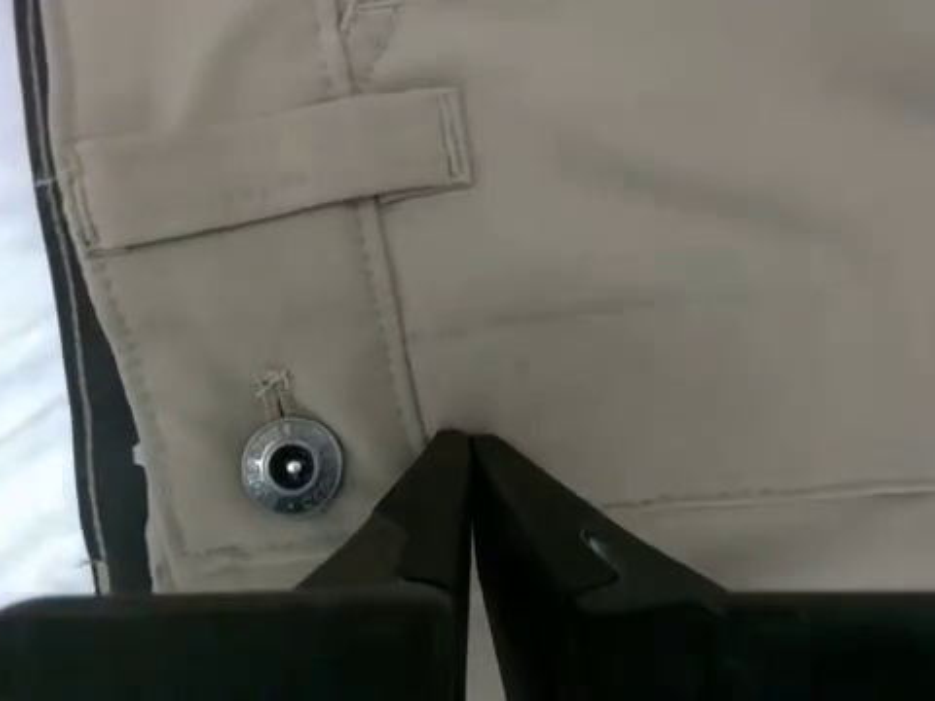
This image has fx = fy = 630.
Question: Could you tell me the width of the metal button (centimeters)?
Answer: 1.8 centimetres

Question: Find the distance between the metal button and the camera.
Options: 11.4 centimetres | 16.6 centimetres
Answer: 11.4 centimetres

